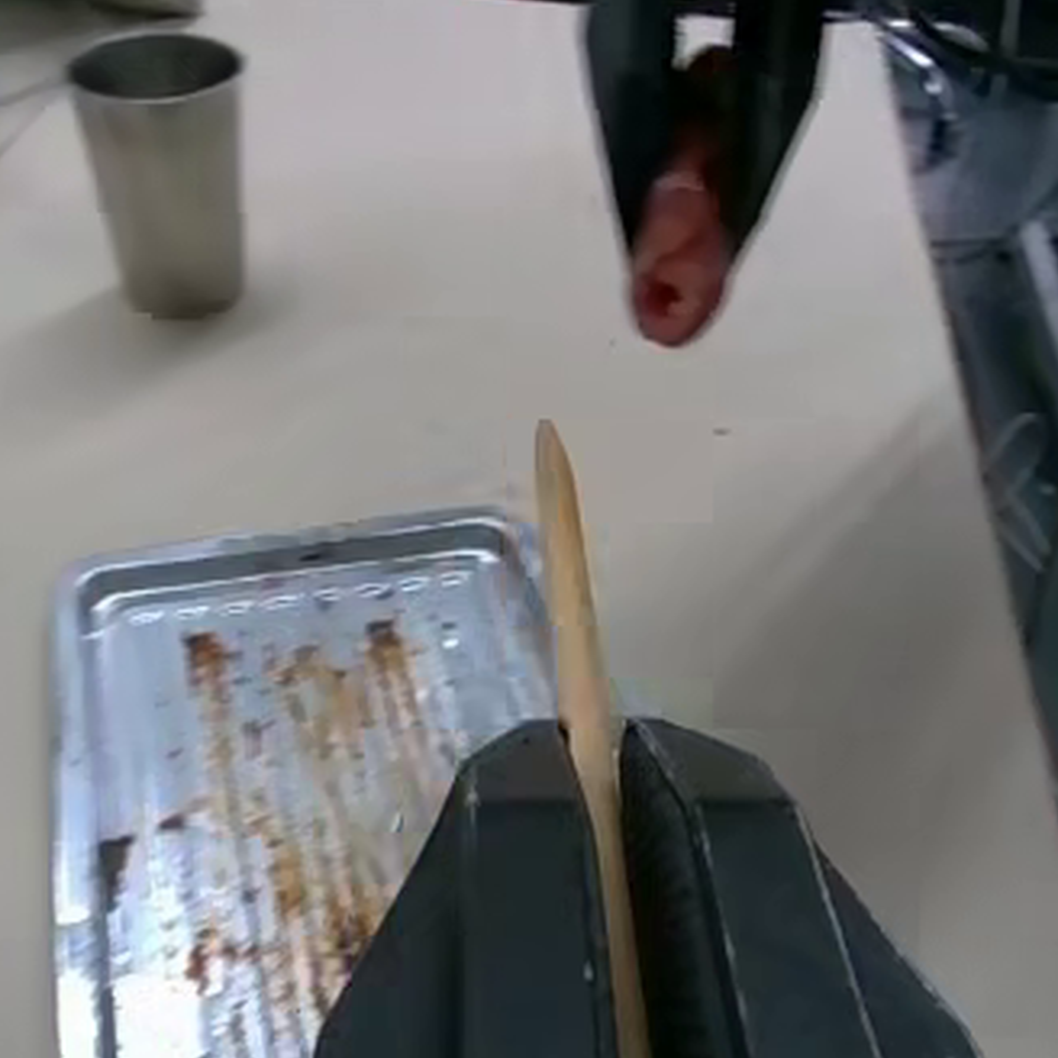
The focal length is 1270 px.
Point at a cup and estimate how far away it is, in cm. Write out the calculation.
Location: (159, 169)
Edges: (154, 33), (154, 317)
Span in the image = 317 − 33 = 284 px
Physical span ≈ 9.7 cm
Distance = focal length × physical span / span in the image = 1270 × 9.7 / 284 = 43.4 cm
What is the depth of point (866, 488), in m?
0.417
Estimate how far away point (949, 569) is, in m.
0.392
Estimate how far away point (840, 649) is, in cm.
36.5
